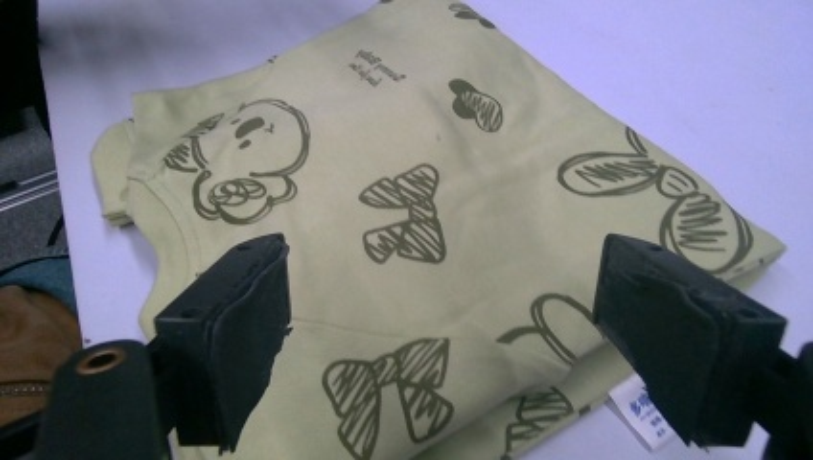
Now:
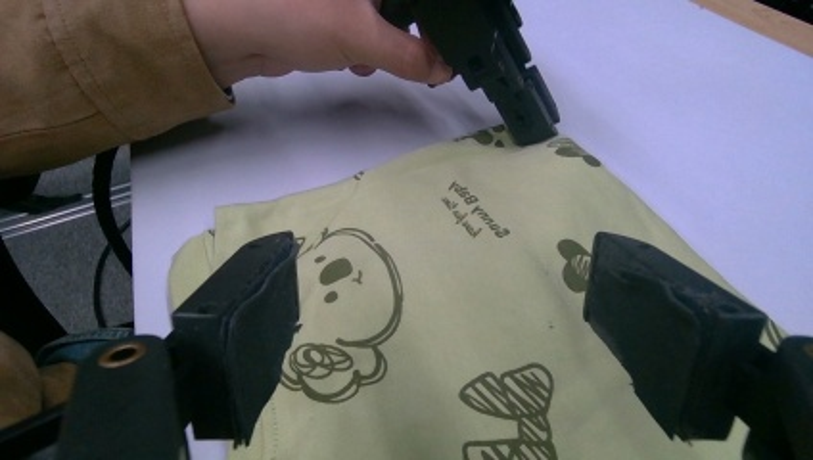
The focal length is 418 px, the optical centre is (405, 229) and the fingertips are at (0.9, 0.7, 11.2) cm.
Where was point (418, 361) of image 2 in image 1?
[323, 180]
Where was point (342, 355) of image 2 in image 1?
[255, 185]
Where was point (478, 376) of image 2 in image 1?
[375, 182]
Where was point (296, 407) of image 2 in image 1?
[216, 232]
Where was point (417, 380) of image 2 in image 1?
[322, 195]
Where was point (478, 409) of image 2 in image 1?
[375, 205]
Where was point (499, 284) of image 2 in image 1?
[396, 118]
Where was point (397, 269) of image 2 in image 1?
[306, 119]
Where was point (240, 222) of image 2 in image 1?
[159, 103]
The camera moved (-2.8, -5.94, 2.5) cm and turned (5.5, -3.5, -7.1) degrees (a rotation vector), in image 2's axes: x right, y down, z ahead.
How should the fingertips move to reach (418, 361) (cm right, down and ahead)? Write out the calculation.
Match in image 1: (323, 180)
Lens distortion: small
Corrected for the turn = (323, 180) rotated by (-5.5, 3.5, 7.1) degrees = (354, 213)
Shift in y = 213 − 361 = -148 px
Pixels from centre = 213 − 229 = -16 px
Depth = (focal length × move down − pixels from centre × move ahead) ÷ shift = (418 × (-5.94) − (-16) × 2.5) ÷ (-148) = (-2482.92 − (-40)) ÷ (-148) = -2442.92 ÷ (-148) = 16.5 cm
Right of the camera = (x − centre x) × depth ÷ focal length = (418 − 405) × 16.5 ÷ 418 = 0.5 cm
Down from the camera = (y − centre y) × depth ÷ focal length = (361 − 229) × 16.5 ÷ 418 = 5.2 cm
From the fingertips = (right, down, depth) − fingertips = (0.5, 5.2, 16.5) − (0.9, 0.7, 11.2) = (-0.4, 4.5, 5.3) cm
Would the fingertips close on that exact spot? no
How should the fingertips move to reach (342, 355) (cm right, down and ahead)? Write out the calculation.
Match in image 1: (255, 185)
Lens distortion: small
Corrected for the turn = (255, 185) rotated by (-5.5, 3.5, 7.1) degrees = (288, 210)
Shift in y = 210 − 355 = -145 px
Pixels from centre = 210 − 229 = -19 px
Depth = (focal length × move down − pixels from centre × move ahead) ÷ shift = (418 × (-5.94) − (-19) × 2.5) ÷ (-145) = (-2482.92 − (-47.5)) ÷ (-145) = -2435.42 ÷ (-145) = 16.8 cm
Right of the camera = (x − centre x) × depth ÷ focal length = (342 − 405) × 16.8 ÷ 418 = -2.5 cm
Down from the camera = (y − centre y) × depth ÷ focal length = (355 − 229) × 16.8 ÷ 418 = 5.1 cm
From the fingertips = (right, down, depth) − fingertips = (-2.5, 5.1, 16.8) − (0.9, 0.7, 11.2) = (-3.4, 4.4, 5.6) cm
Would the fingertips close on that exact spot? no
